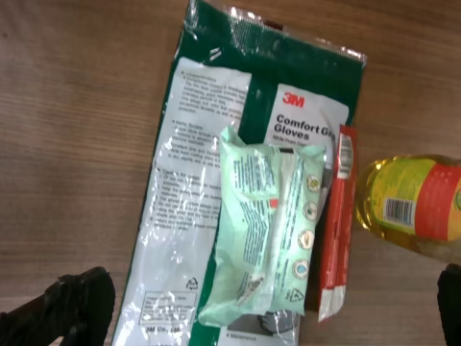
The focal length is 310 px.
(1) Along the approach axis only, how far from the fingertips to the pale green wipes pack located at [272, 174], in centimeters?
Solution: 10.3 cm
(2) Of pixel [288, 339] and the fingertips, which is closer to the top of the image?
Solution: the fingertips
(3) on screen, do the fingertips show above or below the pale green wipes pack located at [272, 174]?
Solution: below
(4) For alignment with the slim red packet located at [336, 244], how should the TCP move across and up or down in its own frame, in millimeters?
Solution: right: 44 mm, then down: 75 mm
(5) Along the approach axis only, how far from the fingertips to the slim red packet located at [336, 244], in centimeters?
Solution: 11.3 cm
